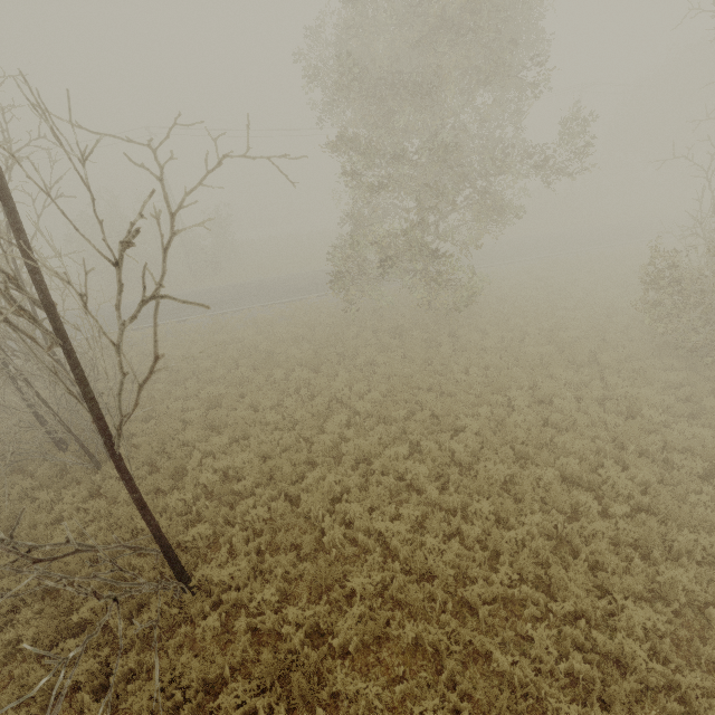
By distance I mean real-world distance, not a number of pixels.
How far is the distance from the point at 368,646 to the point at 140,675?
3915mm

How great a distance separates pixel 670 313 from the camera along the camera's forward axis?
1187 cm

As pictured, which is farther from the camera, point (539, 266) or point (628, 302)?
point (539, 266)

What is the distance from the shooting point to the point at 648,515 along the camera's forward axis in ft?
23.7

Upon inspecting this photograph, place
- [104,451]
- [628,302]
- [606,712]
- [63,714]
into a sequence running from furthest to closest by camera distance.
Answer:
[628,302]
[104,451]
[63,714]
[606,712]

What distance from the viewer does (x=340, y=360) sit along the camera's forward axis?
15.3 metres

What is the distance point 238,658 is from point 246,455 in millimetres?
4737

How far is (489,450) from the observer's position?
9.21 meters

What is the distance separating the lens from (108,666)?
20.5 feet

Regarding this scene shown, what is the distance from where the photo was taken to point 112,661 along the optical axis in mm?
6184

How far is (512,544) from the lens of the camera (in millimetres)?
7230

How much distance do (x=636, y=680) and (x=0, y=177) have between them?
35.9ft

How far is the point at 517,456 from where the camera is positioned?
31.2 feet

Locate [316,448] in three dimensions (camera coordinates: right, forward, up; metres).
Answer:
(-1.17, 10.27, -2.61)

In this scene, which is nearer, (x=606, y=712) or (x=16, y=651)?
(x=606, y=712)

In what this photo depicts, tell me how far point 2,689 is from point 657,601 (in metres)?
11.4

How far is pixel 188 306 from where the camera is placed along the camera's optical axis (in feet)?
79.0

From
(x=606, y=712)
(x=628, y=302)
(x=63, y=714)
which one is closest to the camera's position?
(x=606, y=712)

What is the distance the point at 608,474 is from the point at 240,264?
33.4 metres

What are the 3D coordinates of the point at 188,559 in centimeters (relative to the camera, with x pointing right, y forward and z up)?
(-362, 764, -431)

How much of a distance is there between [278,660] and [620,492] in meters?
7.54

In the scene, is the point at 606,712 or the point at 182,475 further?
the point at 182,475
